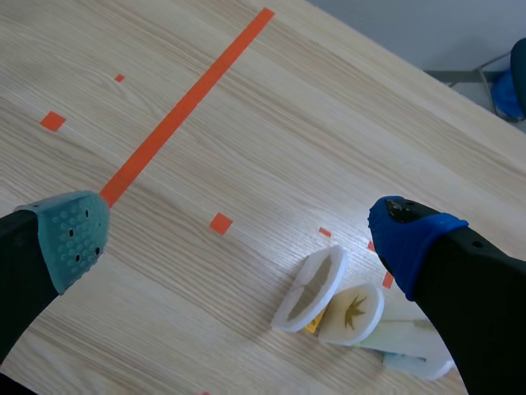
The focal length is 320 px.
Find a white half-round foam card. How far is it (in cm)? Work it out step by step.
Location: (313, 288)
Edge pixels: (289, 331), (337, 246)
Span in pixels = √((337 - 289)² + (331 - 246)²) = 98 px
Actual span ≈ 8.6 cm
Depth = focal length · actual span / span in pixels = 320 · 8.6 / 98 = 28.1 cm
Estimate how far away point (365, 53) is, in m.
0.50
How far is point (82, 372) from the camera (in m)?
0.28
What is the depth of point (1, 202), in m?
0.31
